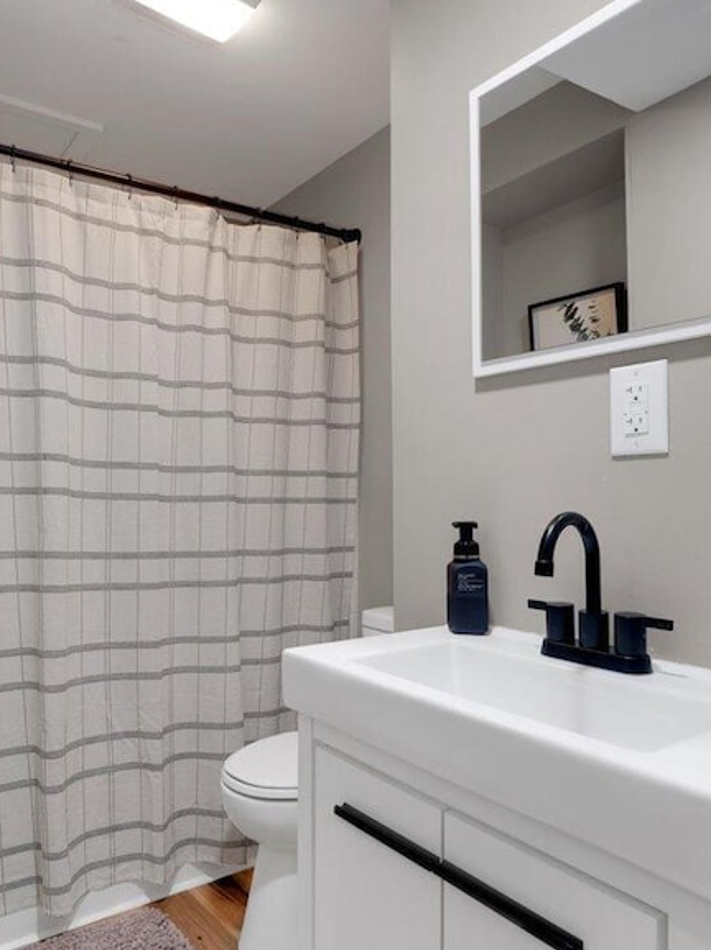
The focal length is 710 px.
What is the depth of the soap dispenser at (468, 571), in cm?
132.3
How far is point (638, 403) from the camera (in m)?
1.089
